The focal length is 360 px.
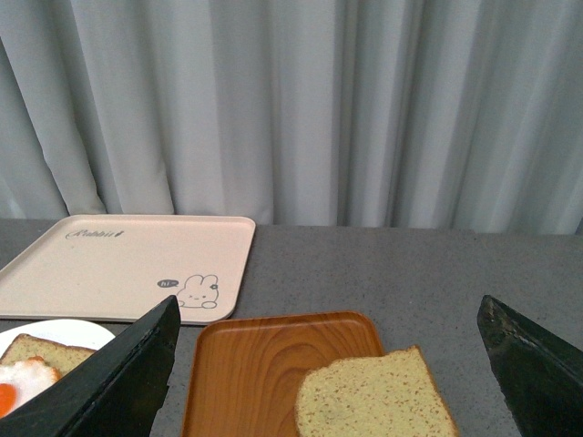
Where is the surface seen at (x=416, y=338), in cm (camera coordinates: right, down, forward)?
(15.7, 14.5, 45.4)

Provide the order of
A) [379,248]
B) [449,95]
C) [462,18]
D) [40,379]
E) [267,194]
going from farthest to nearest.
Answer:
[267,194], [379,248], [449,95], [462,18], [40,379]

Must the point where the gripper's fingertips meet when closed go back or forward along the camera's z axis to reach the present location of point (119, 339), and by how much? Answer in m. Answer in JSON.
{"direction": "back", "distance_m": 0.022}

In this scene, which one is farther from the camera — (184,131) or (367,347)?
(184,131)

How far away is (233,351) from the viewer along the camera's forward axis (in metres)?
0.435

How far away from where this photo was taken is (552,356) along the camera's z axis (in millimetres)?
72

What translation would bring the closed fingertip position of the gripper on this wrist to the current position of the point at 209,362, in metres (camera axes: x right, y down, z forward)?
(-0.103, 0.141, 0.321)

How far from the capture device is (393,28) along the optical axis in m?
0.526

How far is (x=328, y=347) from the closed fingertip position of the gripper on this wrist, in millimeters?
364

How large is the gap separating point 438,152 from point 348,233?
211 mm

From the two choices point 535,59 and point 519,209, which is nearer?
point 535,59

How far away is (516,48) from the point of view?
0.547 meters

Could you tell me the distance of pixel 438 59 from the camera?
55.9 cm

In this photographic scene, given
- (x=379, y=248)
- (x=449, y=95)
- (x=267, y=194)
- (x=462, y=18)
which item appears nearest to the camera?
(x=462, y=18)

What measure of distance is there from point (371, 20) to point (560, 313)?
1.624ft

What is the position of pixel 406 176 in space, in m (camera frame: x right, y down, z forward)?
(0.211, -0.087, 0.668)

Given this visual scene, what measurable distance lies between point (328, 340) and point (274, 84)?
15.79 inches

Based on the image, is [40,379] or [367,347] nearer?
[40,379]

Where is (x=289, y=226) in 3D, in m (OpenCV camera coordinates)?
(-0.005, 0.006, 0.702)

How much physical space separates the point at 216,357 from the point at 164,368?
1.222 ft

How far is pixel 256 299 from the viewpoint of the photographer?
517 millimetres

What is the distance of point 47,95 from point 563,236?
920mm

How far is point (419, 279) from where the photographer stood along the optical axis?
1.824 feet

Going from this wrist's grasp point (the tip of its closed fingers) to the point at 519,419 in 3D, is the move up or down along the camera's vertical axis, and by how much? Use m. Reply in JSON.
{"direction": "down", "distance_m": 0.023}

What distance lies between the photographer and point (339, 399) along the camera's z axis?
358mm

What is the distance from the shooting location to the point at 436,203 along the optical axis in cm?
66.4

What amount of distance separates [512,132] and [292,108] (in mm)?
364
